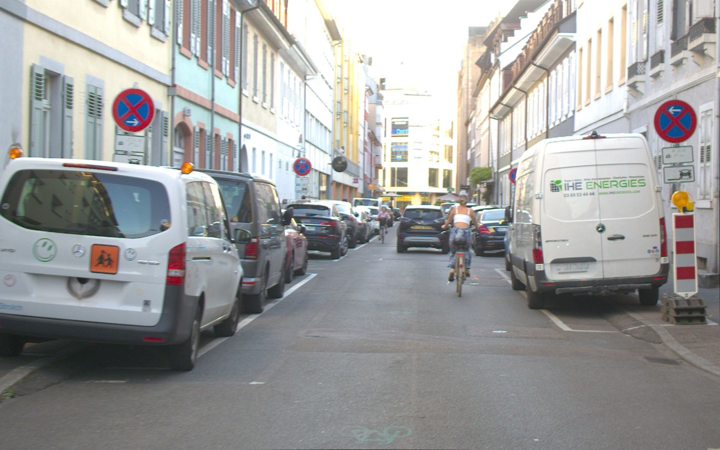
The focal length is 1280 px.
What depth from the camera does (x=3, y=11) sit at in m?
17.4

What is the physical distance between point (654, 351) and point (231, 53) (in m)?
24.3

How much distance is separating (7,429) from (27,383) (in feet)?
6.17

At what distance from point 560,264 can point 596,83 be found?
90.3 feet

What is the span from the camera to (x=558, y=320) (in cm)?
1855

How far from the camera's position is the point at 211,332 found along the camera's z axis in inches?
490

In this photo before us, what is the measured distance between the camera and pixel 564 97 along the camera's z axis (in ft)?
185

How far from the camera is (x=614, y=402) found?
10.8m

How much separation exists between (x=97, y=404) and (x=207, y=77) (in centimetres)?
2355

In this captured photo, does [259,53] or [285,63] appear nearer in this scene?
[259,53]

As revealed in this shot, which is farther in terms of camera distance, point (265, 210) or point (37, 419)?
point (265, 210)

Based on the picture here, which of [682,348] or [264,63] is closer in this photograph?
[682,348]

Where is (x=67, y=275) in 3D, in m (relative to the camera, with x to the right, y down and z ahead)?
(-2.50, 0.47, 11.08)

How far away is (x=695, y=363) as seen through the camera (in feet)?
46.9

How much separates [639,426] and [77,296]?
4840 millimetres

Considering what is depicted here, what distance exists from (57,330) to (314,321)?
700 centimetres

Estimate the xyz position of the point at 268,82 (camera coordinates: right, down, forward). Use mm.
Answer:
(-3203, -4907, 45987)

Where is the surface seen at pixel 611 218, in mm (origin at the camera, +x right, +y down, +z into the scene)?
(3626, -33, 18337)

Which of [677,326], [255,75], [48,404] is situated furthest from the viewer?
[255,75]

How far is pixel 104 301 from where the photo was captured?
35.8ft

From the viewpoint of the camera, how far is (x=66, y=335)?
36.2 ft

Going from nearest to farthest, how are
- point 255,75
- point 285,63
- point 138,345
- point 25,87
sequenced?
1. point 138,345
2. point 25,87
3. point 255,75
4. point 285,63

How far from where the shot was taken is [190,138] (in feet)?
107
